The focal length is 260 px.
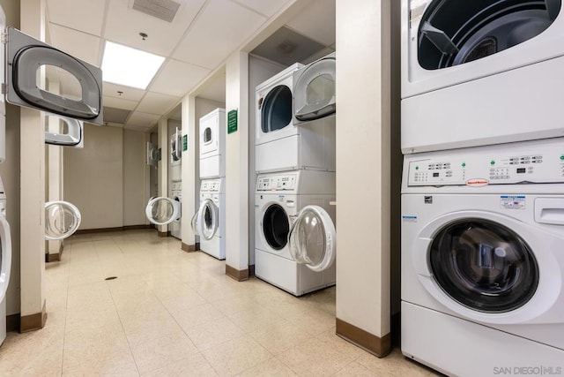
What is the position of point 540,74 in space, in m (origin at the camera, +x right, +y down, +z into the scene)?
(1.04, -0.46, 1.05)

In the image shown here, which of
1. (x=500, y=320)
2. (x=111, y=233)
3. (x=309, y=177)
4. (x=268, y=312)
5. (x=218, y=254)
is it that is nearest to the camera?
(x=500, y=320)

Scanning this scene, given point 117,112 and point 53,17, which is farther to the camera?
point 117,112

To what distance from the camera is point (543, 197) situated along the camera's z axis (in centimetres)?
105

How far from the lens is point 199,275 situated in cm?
314

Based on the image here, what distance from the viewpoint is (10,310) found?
6.04 ft

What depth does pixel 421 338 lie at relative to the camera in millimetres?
1402

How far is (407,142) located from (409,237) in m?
0.52

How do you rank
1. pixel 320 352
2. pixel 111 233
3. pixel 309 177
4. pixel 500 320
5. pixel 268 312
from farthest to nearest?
pixel 111 233 → pixel 309 177 → pixel 268 312 → pixel 320 352 → pixel 500 320

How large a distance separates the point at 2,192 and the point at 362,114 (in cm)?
222

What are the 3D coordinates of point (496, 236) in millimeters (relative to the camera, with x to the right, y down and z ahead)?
(987, 219, 1205)

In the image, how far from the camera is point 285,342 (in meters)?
1.72

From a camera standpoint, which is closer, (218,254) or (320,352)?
(320,352)

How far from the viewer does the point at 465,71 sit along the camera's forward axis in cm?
124

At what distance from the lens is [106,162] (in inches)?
250

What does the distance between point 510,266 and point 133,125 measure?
7251mm

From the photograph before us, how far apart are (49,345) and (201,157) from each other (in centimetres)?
295

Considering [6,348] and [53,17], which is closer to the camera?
[6,348]

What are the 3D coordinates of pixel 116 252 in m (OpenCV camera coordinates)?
(-2.69, 1.05, 4.27)

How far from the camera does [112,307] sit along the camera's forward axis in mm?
2260

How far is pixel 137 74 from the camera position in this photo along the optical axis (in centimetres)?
363

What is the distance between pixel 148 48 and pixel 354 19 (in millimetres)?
2376

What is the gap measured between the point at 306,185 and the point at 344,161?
79cm
